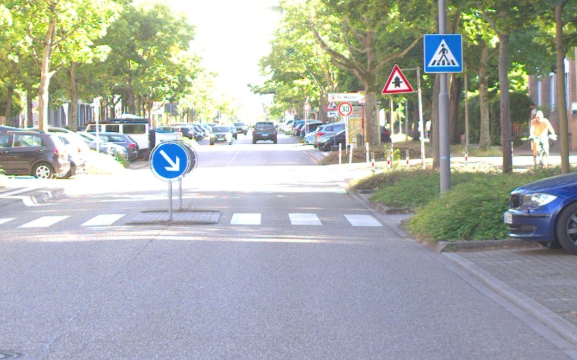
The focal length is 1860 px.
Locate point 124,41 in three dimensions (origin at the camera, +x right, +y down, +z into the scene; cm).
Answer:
(-684, -573, 7716)

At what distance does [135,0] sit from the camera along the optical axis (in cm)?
7381

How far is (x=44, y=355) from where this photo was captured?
1238cm

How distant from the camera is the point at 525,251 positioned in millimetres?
22869

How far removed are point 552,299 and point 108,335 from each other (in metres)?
4.61

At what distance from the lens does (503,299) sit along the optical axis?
1693 centimetres

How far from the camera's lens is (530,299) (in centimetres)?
1645

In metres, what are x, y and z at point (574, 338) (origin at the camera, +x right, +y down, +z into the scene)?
(2.10, 1.15, 13.73)

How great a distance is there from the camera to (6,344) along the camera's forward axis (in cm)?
1304

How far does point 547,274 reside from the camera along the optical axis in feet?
62.3

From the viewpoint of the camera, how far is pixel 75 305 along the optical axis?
15675 mm

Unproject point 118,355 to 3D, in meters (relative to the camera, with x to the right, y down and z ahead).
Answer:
(-1.13, 1.16, 12.37)

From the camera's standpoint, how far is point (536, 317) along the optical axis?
15188mm
